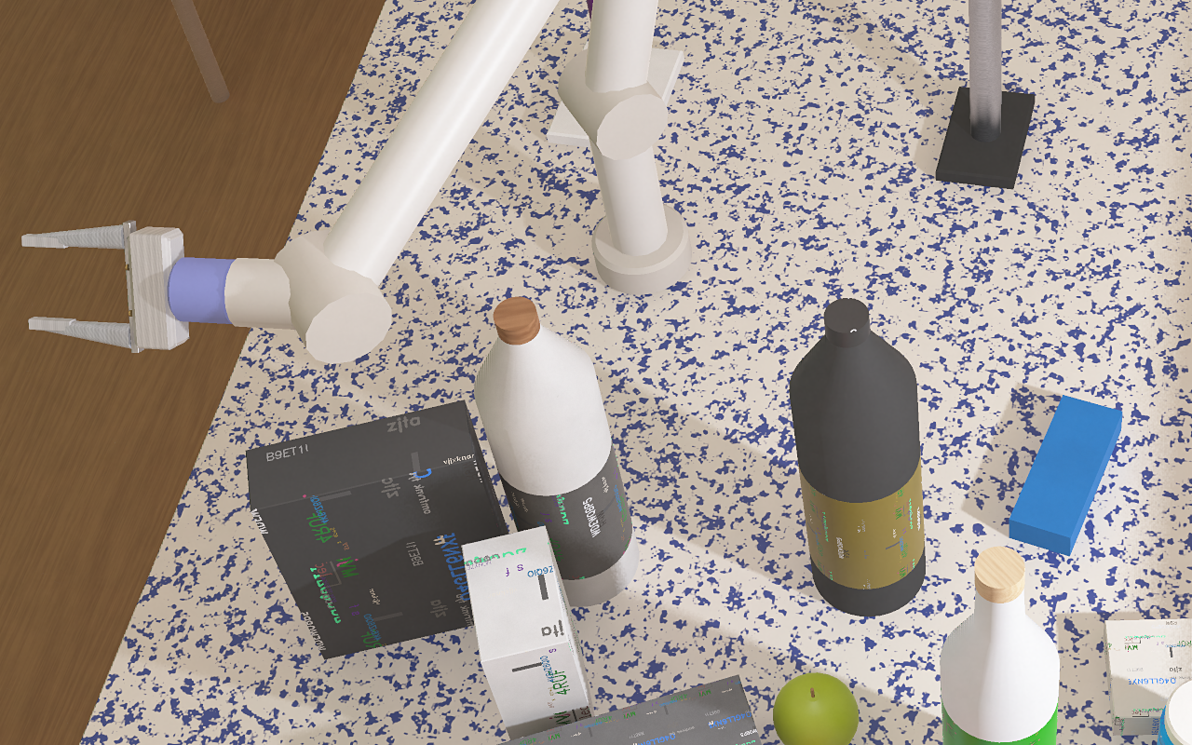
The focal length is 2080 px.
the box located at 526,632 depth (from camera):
4.8 ft.
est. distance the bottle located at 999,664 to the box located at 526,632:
1.1 ft.
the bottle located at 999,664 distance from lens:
4.3 ft.
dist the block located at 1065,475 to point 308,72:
6.1 ft.
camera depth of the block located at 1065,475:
5.3 ft.
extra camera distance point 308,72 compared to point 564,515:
5.4 ft.
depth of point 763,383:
5.7 ft.
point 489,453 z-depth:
5.7 ft.
